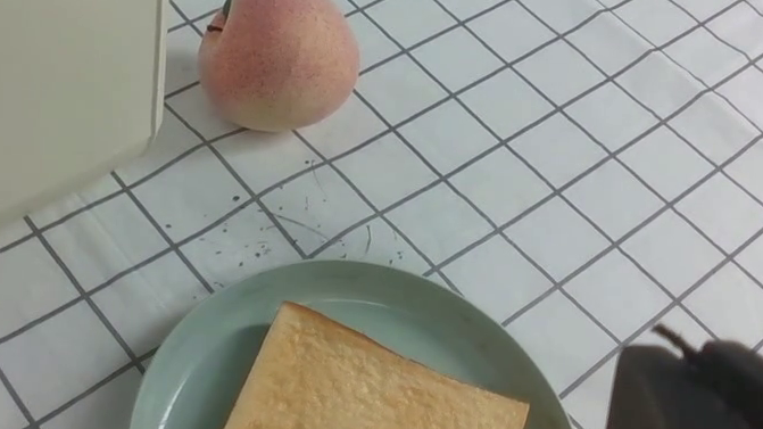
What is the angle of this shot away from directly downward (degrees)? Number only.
41
